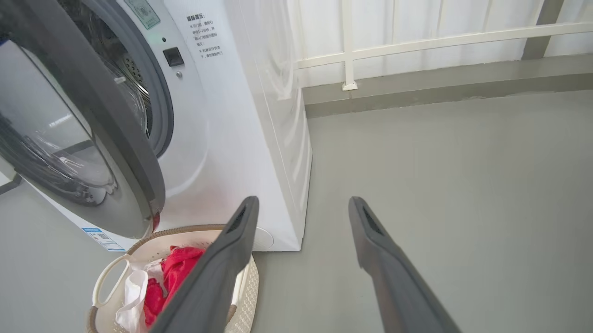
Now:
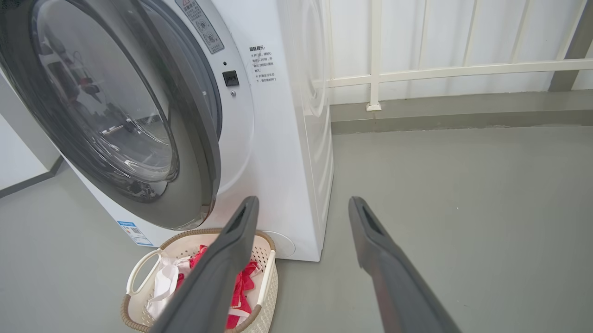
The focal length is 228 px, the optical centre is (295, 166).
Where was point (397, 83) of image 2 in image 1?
[372, 60]
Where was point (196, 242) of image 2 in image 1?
[166, 243]
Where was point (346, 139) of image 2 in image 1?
[323, 122]
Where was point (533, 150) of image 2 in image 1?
[509, 118]
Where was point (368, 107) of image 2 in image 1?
[343, 87]
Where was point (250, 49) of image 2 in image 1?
[188, 19]
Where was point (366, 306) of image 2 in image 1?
[350, 291]
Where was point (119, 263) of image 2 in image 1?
[91, 272]
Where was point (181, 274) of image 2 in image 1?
[153, 279]
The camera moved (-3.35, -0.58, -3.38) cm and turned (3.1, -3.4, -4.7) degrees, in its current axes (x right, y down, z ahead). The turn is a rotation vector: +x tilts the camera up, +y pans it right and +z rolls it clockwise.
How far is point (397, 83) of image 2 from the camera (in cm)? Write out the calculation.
Match in image 1: (372, 60)
Lens distortion: small
Corrected for the turn = (372, 60) rotated by (-3.1, 3.4, 4.7) degrees = (393, 80)
Shift in x = 393 - 397 = -4 px, too small to triangulate
Depth ≈ 118.2 cm
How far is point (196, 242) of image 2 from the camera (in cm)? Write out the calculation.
Match in image 1: (166, 243)
Lens distortion: small
Corrected for the turn = (166, 243) rotated by (-3.1, 3.4, 4.7) degrees = (175, 244)
Shift in x = 175 - 196 = -21 px
Pixels from centre = 175 - 295 = -120 px
Depth = (focal length * move right - pixels from centre * move ahead) / shift = (228 * (-3.35) - (-120) * (-3.38)) / (-21) = (-763.8 - 405.6) / (-21) = -1169.4 / (-21) = 55.7 cm
